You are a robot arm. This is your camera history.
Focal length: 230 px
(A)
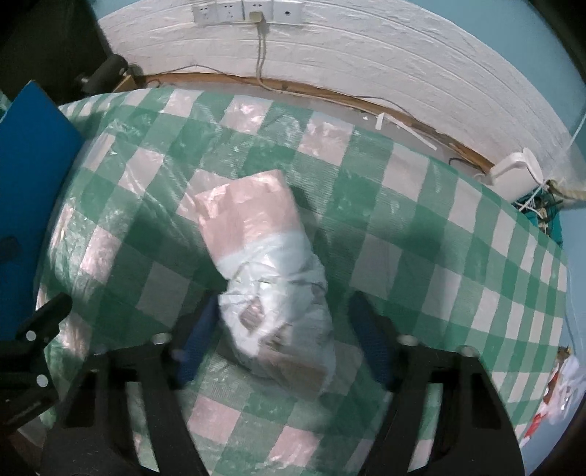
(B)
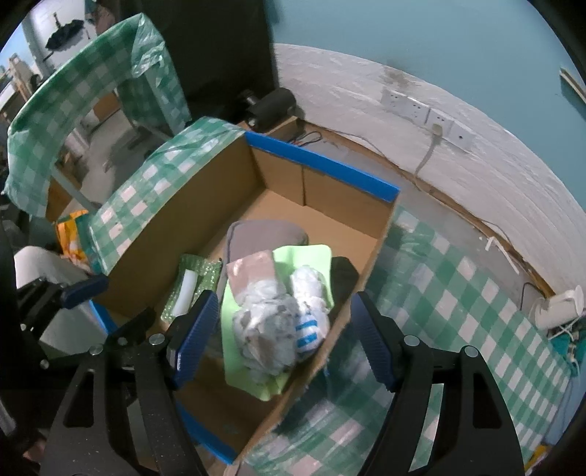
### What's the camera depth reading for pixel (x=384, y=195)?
around 22.7 cm

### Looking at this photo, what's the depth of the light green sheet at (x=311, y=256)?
around 25.4 cm

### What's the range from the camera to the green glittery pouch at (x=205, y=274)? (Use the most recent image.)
around 29.4 cm

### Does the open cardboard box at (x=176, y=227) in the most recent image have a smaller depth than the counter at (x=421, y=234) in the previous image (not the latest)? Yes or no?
no

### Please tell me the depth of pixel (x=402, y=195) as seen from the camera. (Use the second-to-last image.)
around 13.6 cm

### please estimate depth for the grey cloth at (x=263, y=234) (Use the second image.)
around 31.0 cm

